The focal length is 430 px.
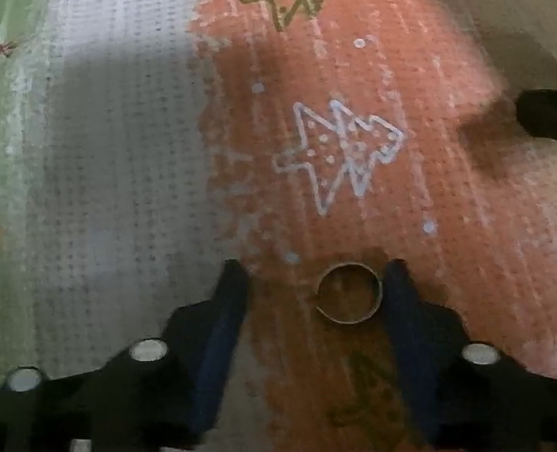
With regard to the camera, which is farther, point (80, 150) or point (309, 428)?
point (80, 150)

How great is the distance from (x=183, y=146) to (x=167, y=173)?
0.42 inches

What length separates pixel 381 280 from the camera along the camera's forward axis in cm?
12.0

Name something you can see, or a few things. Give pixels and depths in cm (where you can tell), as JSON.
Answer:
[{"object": "gold ring", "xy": [350, 293]}, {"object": "striped mat", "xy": [126, 3], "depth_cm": 15.2}]

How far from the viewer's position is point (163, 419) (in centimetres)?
6.7

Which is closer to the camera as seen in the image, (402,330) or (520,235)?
(402,330)

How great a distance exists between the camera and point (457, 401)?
0.224 feet

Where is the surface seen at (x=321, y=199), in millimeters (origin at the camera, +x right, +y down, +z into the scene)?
(13, -8, 132)

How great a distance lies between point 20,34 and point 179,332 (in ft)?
0.50

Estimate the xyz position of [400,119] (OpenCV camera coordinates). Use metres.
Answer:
(0.041, -0.036, 0.137)

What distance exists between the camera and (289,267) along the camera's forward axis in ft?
0.42

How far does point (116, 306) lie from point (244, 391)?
4.6 cm

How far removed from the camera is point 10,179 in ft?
0.44

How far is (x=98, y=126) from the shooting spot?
0.14m

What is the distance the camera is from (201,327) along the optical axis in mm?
94

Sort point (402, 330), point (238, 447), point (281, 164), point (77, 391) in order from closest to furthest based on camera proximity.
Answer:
point (77, 391)
point (402, 330)
point (238, 447)
point (281, 164)

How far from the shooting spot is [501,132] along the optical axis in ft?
0.45

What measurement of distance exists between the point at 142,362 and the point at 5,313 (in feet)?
0.27
